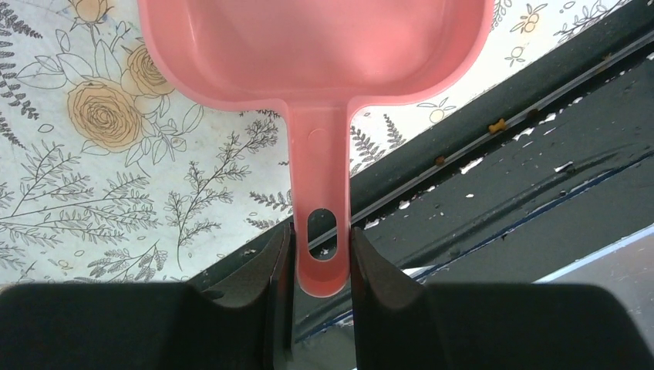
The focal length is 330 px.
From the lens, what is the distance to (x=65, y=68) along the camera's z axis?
17.2 centimetres

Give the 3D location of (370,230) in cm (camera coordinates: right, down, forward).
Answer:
(2.9, 2.8, 22.7)

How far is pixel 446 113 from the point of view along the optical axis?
0.191m

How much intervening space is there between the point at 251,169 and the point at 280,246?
10.0cm

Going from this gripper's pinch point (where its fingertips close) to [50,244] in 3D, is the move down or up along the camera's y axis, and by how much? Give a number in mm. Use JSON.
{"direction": "down", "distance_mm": 20}

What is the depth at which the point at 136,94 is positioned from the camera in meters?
0.180

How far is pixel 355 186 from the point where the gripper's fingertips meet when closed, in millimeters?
70

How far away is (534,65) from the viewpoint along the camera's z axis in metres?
0.181

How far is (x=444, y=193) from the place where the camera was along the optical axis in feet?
0.707

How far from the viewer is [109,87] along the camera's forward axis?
17.8 cm

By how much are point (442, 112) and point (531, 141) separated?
61 mm

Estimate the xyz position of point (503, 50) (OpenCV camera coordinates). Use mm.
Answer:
(94, -74, 176)

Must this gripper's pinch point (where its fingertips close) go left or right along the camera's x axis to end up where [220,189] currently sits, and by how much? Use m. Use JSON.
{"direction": "left", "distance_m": 0.066}

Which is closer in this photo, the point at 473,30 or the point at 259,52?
the point at 473,30

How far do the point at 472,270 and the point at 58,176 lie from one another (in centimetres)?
28.4

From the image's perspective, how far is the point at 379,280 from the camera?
3.30 inches

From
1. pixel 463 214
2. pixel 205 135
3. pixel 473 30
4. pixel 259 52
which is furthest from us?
pixel 463 214

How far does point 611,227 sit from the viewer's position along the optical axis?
0.230 metres

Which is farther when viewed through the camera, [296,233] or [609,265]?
[609,265]

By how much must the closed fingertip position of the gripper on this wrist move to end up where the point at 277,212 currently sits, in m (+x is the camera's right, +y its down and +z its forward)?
(-0.032, -0.003, 0.069)

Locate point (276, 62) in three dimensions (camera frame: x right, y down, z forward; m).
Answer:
(-0.027, -0.065, 0.169)

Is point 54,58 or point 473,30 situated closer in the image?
point 473,30

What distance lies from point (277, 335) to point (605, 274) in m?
0.283

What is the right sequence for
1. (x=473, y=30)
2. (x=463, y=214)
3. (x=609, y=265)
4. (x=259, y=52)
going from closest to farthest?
(x=473, y=30) → (x=259, y=52) → (x=463, y=214) → (x=609, y=265)

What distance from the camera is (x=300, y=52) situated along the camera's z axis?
0.168m

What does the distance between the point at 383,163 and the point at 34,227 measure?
0.232 meters
